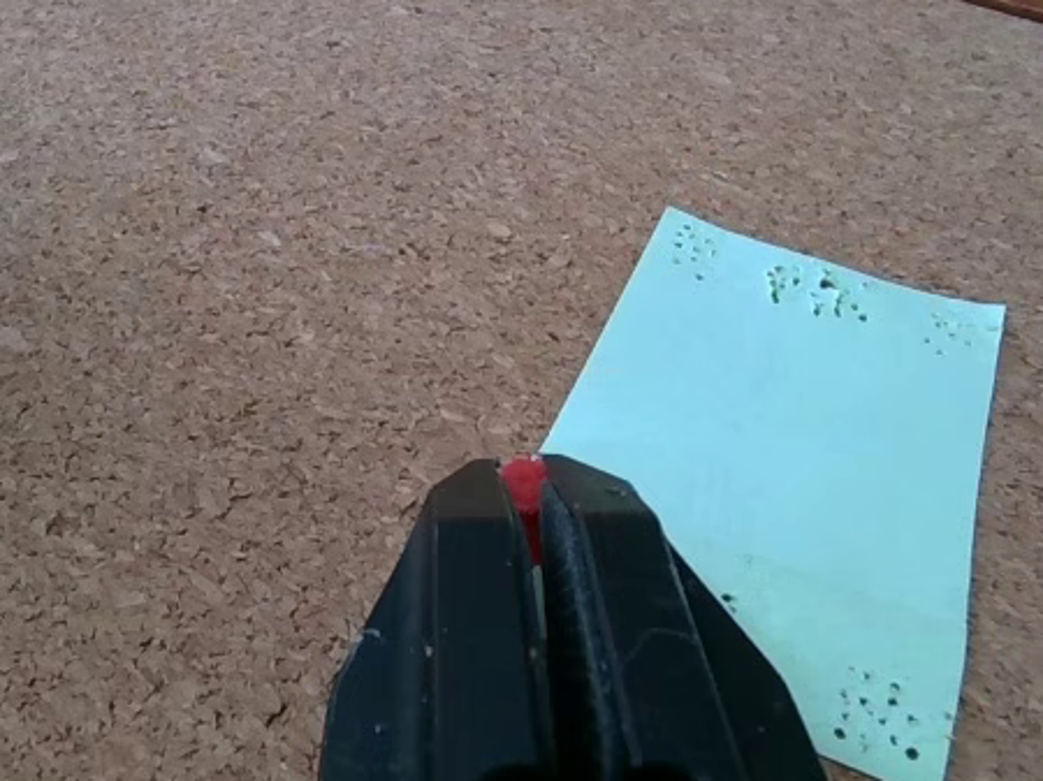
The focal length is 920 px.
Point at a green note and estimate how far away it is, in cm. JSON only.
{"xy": [786, 399], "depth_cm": 12.1}
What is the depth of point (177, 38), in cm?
18.5
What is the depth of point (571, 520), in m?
0.08
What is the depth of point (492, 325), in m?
0.13
